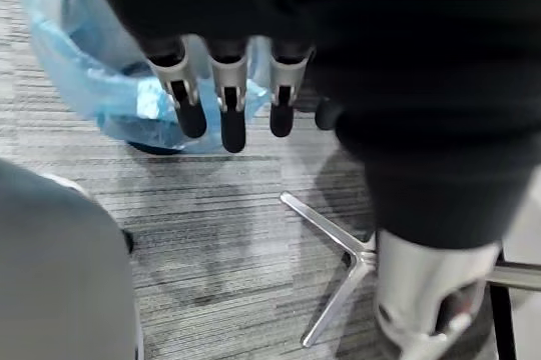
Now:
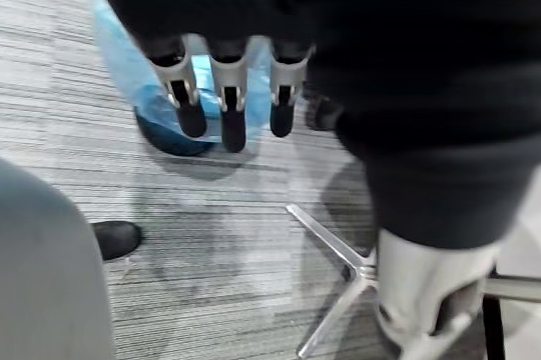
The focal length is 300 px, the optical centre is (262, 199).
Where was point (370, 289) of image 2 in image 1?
[372, 273]
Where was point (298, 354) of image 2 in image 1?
[302, 343]
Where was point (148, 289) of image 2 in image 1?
[146, 293]
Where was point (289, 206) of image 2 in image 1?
[282, 196]
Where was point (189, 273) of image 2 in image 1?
[186, 274]
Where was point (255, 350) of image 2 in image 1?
[259, 343]
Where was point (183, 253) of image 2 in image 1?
[177, 255]
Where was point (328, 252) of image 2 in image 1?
[326, 239]
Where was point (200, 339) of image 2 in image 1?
[203, 337]
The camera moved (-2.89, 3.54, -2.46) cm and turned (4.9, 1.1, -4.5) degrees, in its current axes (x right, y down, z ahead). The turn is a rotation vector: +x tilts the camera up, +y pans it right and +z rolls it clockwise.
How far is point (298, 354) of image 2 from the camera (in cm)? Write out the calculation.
Same point in image 1: (302, 343)
Lens distortion: small
With the camera's turn undone = (302, 343) rotated by (-4.9, -1.1, 4.5) degrees = (285, 378)
Parallax in y = 378 - 354 = 24 px
Pixels from centre = 378 - 199 = 179 px
Depth = (focal length × move down - pixels from centre × move ahead) / parallax = (300 × 3.54 - 179 × (-2.46)) / 24 = (1062 - (-440.34)) / 24 = 1502.34 / 24 = 62.6 cm
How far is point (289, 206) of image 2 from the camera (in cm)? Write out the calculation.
Same point in image 1: (282, 196)
Lens distortion: small
With the camera's turn undone = (282, 196) rotated by (-4.9, -1.1, 4.5) degrees = (275, 223)
Parallax in y = 223 - 206 = 17 px
Pixels from centre = 223 - 199 = 24 px
Depth = (focal length × move down - pixels from centre × move ahead) / parallax = (300 × 3.54 - 24 × (-2.46)) / 17 = (1062 - (-59.04)) / 17 = 1121.04 / 17 = 65.9 cm
